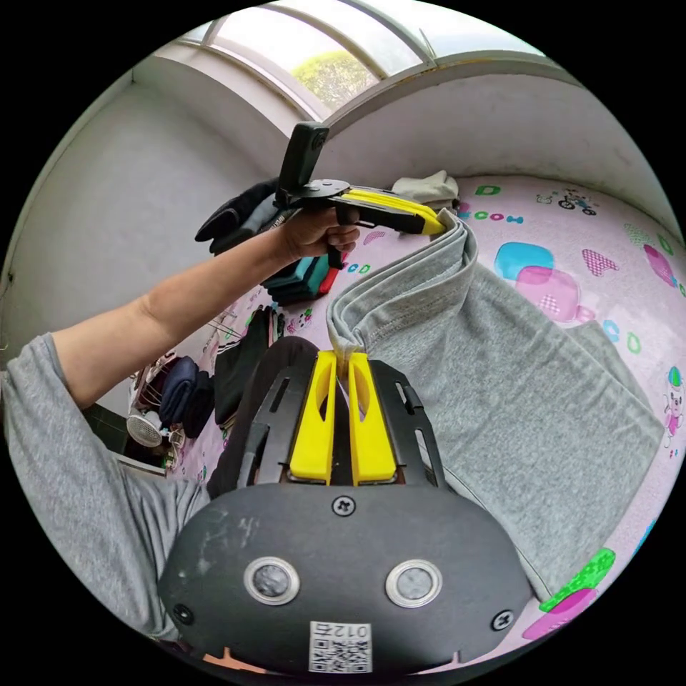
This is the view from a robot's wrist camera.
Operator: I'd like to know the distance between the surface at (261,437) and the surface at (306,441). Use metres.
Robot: 0.017 m
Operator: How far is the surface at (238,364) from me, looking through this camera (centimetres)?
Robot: 66.4 cm
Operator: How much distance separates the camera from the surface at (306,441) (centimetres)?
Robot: 6.6 cm
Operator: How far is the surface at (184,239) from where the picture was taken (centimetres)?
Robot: 110.3 cm
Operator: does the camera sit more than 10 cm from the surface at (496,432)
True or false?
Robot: true
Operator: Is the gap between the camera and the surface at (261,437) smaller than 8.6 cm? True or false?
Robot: true
